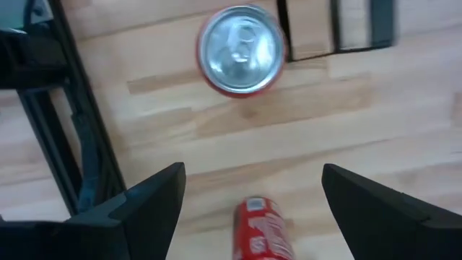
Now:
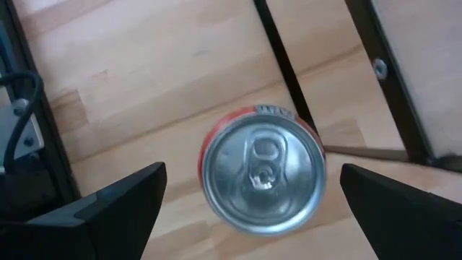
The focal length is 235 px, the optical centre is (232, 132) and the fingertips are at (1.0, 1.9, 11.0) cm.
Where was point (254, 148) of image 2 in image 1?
[238, 33]
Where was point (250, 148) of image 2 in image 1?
[235, 32]
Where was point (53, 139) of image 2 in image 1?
[59, 14]
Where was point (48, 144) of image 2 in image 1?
[55, 17]
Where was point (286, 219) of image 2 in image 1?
[254, 85]
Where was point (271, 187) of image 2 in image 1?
[246, 61]
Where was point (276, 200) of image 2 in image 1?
[248, 71]
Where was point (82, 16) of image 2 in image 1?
out of view
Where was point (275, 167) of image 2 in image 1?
[250, 48]
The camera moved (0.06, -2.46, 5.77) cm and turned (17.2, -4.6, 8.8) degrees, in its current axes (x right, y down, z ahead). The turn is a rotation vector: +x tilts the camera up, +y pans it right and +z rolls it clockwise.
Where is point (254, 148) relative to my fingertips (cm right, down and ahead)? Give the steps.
In image 1: (238, 33)
Lens distortion: small
Without the rotation = (238, 33) rotated by (-17.2, 4.6, -8.8) degrees = (247, 107)
Disparity in y = 107 - 148 = -41 px
Pixels from centre = 107 - 132 = -25 px
Depth = (focal length * move down - pixels from centre * move ahead) / disparity = (235 * (-2.46) - (-25) * 5.77) / (-41) = (-578.1 - (-144.25)) / (-41) = -433.85 / (-41) = 10.6 cm
Right of the camera = (x - centre x) * depth / focal length = (254 - 232) * 10.6 / 235 = 1.0 cm
Down from the camera = (y - centre y) * depth / focal length = (148 - 132) * 10.6 / 235 = 0.7 cm
From the fingertips = (right, down, depth) - fingertips = (1.0, 0.7, 10.6) - (1.0, 1.9, 11.0) = (0.0, -1.2, -0.4) cm
Is that point where the fingertips would close? maybe
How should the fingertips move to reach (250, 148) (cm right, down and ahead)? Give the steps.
In image 1: (235, 32)
Lens distortion: small
Without the rotation = (235, 32) rotated by (-17.2, 4.6, -8.8) degrees = (244, 107)
Disparity in y = 107 - 148 = -41 px
Pixels from centre = 107 - 132 = -25 px
Depth = (focal length * move down - pixels from centre * move ahead) / disparity = (235 * (-2.46) - (-25) * 5.77) / (-41) = (-578.1 - (-144.25)) / (-41) = -433.85 / (-41) = 10.6 cm
Right of the camera = (x - centre x) * depth / focal length = (250 - 232) * 10.6 / 235 = 0.8 cm
Down from the camera = (y - centre y) * depth / focal length = (148 - 132) * 10.6 / 235 = 0.7 cm
From the fingertips = (right, down, depth) - fingertips = (0.8, 0.7, 10.6) - (1.0, 1.9, 11.0) = (-0.2, -1.2, -0.4) cm
Is that point where the fingertips would close? maybe
